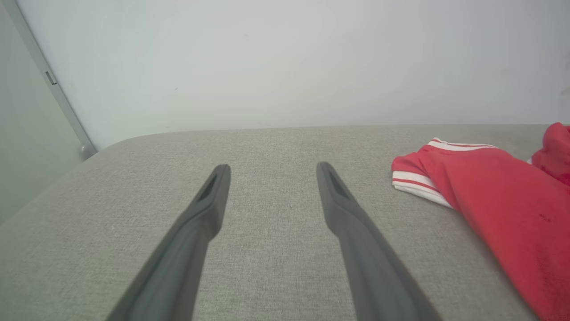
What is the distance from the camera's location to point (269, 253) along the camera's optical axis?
0.192 metres

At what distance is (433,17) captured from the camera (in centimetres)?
46.9

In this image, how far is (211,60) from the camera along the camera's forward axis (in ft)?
1.759

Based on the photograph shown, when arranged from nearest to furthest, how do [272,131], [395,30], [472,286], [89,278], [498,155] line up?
[472,286], [89,278], [498,155], [272,131], [395,30]

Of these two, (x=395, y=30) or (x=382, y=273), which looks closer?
(x=382, y=273)

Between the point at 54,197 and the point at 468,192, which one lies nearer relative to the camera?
the point at 468,192

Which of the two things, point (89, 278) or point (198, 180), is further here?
point (198, 180)

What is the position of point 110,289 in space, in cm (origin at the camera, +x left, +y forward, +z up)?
(14.4, 17.2, -11.3)

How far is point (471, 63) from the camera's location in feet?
1.687

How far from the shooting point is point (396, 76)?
53.8 cm

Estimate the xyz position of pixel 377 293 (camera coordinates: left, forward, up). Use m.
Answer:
(-0.024, 0.054, -0.036)

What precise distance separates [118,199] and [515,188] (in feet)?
1.373

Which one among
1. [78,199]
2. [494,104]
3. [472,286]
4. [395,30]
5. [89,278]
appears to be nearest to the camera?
[472,286]

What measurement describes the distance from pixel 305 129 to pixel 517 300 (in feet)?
1.109

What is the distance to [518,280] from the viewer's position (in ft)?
0.479

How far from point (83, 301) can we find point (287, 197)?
7.83 inches

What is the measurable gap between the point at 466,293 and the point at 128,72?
749 millimetres

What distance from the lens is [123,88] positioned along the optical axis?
0.581 meters

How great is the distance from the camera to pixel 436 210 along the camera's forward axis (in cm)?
22.1

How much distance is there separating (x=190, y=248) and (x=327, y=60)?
0.542 metres

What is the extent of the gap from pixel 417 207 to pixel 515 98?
618 millimetres

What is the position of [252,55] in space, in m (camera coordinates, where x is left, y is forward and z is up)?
(0.076, 0.526, 0.237)

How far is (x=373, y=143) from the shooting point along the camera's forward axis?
0.347m
